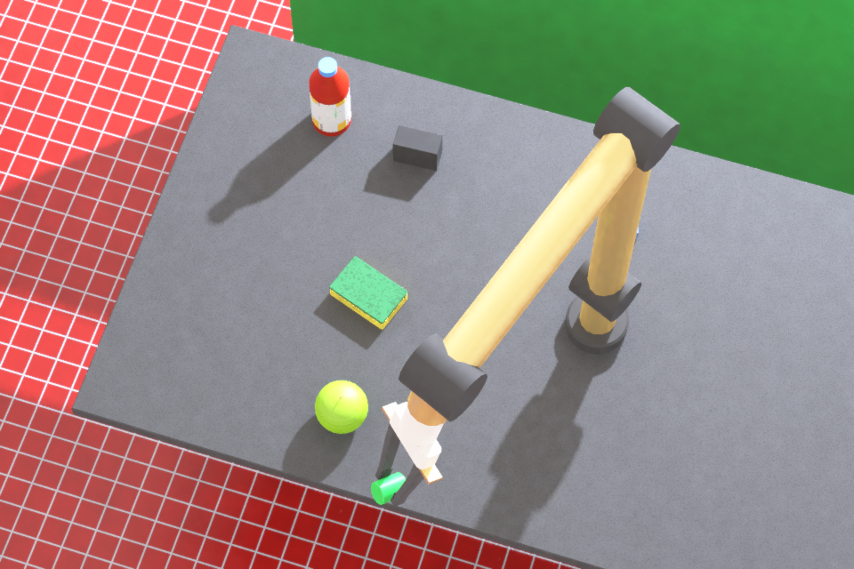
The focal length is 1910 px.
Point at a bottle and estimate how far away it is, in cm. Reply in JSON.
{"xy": [330, 98], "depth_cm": 312.8}
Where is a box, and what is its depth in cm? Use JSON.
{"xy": [417, 148], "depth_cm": 316.8}
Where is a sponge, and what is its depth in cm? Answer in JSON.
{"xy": [368, 292], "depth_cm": 309.1}
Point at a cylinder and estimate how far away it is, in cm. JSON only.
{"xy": [386, 487], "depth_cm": 263.3}
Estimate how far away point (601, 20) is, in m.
3.486
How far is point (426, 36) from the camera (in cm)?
372.6
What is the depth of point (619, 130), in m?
2.455
